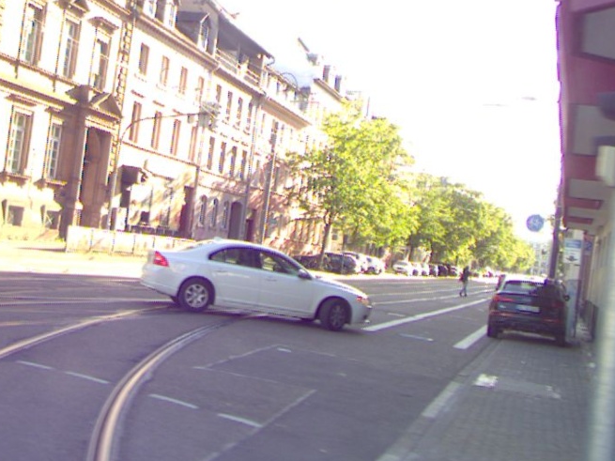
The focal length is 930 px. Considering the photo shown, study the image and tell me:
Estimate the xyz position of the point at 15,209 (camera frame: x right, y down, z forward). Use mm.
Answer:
(-11776, -807, 36022)

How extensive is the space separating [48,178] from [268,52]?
29007 millimetres

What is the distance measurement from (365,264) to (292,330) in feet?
197

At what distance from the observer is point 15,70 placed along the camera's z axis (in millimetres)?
34906

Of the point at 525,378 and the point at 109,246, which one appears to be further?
the point at 109,246

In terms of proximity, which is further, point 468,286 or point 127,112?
point 468,286

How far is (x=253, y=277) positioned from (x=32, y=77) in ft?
70.2

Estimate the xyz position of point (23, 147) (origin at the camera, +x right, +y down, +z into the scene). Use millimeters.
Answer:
(-11581, -3256, 36494)

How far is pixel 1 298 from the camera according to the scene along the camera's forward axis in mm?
14533

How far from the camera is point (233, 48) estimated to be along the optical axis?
60579 mm

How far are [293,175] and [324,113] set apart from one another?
8.22 m

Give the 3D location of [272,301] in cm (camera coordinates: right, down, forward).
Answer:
(-74, 137, 1867)

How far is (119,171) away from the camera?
4505 centimetres

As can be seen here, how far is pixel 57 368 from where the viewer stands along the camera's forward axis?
8.93 metres

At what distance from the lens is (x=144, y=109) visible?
46974 mm

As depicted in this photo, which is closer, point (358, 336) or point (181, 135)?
point (358, 336)

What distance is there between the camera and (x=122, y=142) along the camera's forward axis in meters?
45.0

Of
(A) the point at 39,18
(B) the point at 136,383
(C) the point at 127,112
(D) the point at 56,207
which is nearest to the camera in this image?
(B) the point at 136,383

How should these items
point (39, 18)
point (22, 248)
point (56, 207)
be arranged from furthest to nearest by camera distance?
point (56, 207) → point (39, 18) → point (22, 248)

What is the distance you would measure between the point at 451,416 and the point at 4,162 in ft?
92.6

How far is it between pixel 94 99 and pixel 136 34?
5.98 metres

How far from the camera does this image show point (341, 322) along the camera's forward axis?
19.1 meters

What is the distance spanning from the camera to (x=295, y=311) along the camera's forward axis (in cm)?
1879
